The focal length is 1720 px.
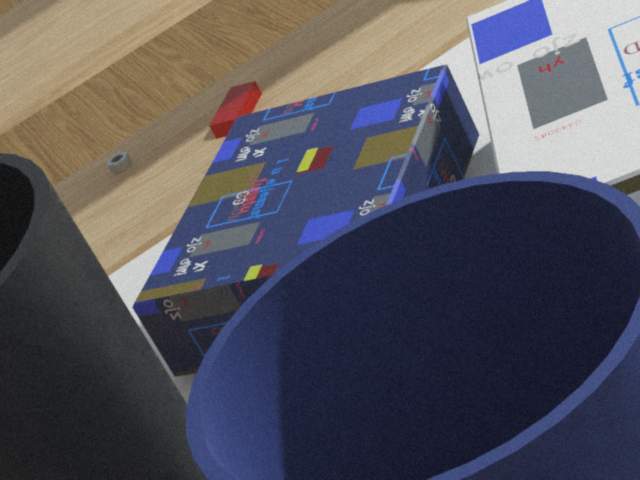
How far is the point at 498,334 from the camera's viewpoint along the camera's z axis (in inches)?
13.69

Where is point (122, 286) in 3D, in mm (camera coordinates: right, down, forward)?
(-60, 14, 524)

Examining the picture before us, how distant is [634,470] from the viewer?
0.888 feet

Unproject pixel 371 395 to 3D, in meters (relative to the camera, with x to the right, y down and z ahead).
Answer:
(0.010, 0.032, 0.348)

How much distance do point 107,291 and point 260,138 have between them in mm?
182

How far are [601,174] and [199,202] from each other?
140 millimetres

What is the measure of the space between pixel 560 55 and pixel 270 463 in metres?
0.160

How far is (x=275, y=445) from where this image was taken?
33.0 centimetres

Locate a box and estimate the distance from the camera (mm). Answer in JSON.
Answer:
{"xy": [297, 196], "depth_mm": 464}

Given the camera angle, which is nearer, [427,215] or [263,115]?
[427,215]

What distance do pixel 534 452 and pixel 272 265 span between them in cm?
18.7

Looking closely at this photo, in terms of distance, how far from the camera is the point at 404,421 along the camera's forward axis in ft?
1.161

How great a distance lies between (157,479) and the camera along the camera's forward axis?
32.3 centimetres

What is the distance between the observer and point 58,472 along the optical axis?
0.999 feet

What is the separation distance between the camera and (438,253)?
0.338 metres

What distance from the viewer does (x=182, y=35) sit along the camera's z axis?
280.2 centimetres

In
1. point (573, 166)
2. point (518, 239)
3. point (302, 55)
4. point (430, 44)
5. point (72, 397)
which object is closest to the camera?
point (72, 397)

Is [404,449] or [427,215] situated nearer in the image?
[427,215]
